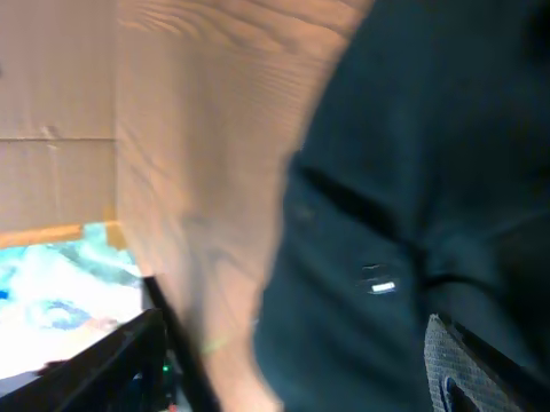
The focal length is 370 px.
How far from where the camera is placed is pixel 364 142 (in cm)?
14.5

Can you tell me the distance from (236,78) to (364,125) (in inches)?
7.98

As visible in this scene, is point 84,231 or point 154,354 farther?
point 84,231

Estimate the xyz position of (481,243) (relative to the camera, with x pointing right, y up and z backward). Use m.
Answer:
(0.065, -0.012, -0.112)

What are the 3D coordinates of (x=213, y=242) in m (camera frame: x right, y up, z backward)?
(-0.064, -0.038, -0.395)

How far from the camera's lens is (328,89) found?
0.164 m

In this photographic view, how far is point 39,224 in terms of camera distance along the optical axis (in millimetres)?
883

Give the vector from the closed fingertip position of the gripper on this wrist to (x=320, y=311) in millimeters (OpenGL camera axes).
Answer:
(15, -13, -69)

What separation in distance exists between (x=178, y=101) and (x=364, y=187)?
37.1 cm

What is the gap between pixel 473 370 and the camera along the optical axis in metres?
0.067

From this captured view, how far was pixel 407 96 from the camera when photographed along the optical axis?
129 mm

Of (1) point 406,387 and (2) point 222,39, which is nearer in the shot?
(1) point 406,387

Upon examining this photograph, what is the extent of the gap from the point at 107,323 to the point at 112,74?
2.229ft

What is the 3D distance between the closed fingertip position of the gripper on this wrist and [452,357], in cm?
3.7

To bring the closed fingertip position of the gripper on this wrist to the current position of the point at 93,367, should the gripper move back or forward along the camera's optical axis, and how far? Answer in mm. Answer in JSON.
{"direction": "back", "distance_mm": 24}

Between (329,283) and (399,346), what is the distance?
38 millimetres

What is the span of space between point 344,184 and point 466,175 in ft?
0.162

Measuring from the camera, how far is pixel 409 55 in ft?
0.421

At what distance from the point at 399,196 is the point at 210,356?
37.2 centimetres

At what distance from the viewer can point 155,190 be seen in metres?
0.591

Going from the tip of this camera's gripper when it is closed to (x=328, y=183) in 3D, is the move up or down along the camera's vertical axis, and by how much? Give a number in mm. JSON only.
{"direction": "up", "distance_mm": 44}

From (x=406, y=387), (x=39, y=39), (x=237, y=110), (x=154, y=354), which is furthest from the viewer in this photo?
(x=39, y=39)

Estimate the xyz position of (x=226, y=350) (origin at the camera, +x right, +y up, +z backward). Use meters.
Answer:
(-0.050, -0.151, -0.391)

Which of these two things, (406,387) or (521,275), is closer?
(521,275)

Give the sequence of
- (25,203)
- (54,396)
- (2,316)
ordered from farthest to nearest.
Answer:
(2,316), (25,203), (54,396)

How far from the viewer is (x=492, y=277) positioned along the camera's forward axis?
11.0 centimetres

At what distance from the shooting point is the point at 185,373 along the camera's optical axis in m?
0.467
